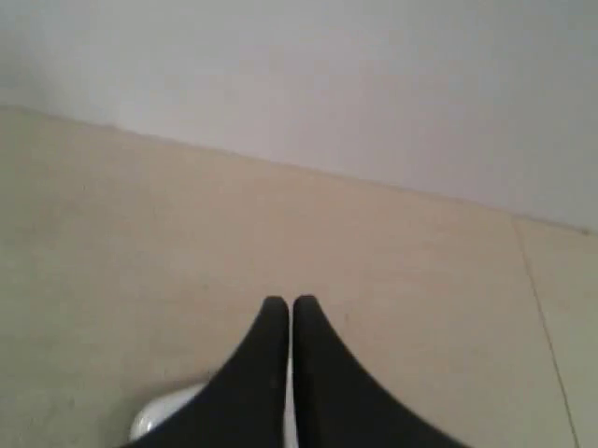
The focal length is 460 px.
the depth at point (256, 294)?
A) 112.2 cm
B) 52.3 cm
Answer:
B
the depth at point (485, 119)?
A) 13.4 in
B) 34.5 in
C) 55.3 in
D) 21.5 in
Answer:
D
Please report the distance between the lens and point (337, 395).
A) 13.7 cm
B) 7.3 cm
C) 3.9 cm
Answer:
B
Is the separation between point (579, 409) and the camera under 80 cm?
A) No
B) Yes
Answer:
B
